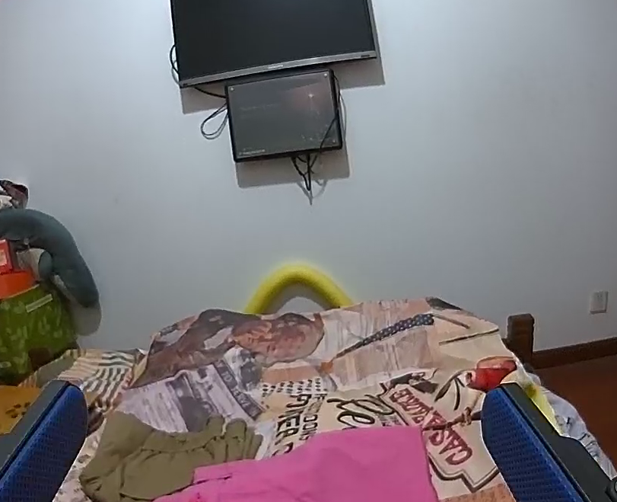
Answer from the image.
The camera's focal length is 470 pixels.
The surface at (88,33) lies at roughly 169 centimetres from the camera.
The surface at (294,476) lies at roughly 49 centimetres from the camera.
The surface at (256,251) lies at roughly 180 centimetres from the camera.
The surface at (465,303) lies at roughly 178 centimetres from the camera.
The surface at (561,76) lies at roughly 157 centimetres from the camera.
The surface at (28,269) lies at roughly 165 centimetres from the camera.
